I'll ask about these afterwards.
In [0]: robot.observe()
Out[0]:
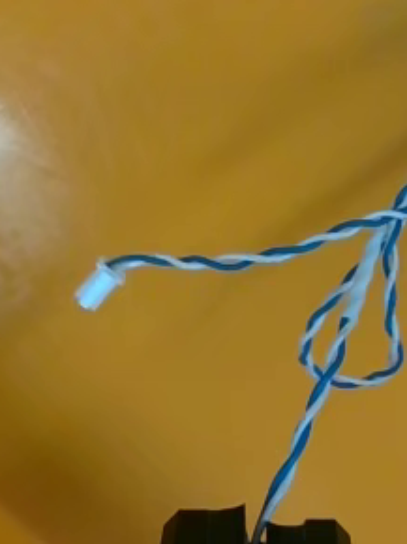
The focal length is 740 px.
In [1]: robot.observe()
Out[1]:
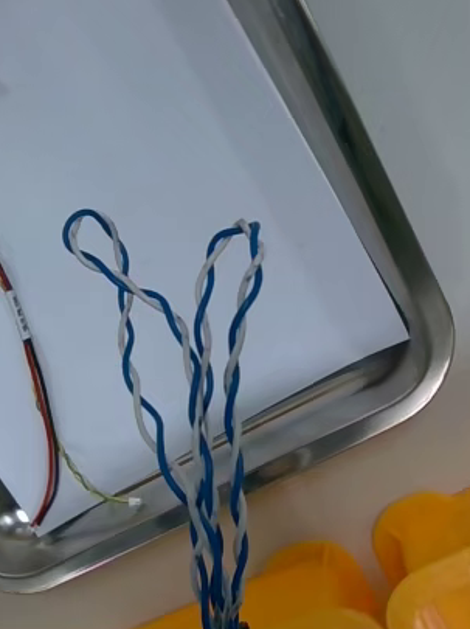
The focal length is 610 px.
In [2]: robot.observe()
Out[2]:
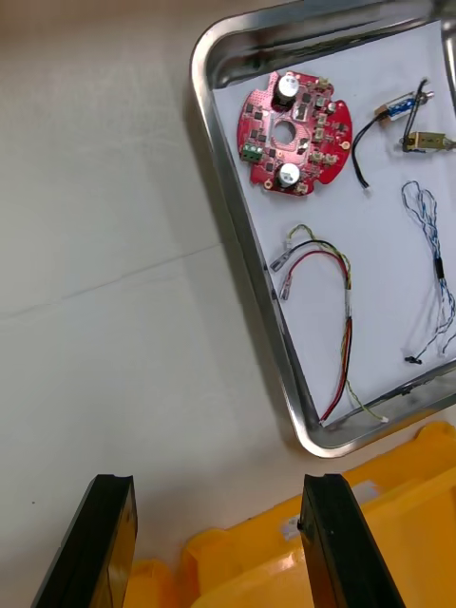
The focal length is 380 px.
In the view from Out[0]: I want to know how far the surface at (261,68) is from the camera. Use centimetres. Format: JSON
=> {"estimate_cm": 16.1}
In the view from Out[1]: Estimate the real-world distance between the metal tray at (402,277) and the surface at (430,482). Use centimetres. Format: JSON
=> {"estimate_cm": 11.5}
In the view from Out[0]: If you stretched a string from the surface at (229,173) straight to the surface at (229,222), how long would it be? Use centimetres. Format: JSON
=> {"estimate_cm": 1.2}
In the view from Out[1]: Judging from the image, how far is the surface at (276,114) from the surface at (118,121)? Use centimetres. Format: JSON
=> {"estimate_cm": 6.7}
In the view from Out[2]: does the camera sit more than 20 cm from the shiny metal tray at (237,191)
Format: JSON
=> {"estimate": true}
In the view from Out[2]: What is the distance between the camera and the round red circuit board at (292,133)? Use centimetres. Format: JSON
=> {"estimate_cm": 29.6}
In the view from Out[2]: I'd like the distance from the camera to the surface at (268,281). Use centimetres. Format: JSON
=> {"estimate_cm": 29.3}
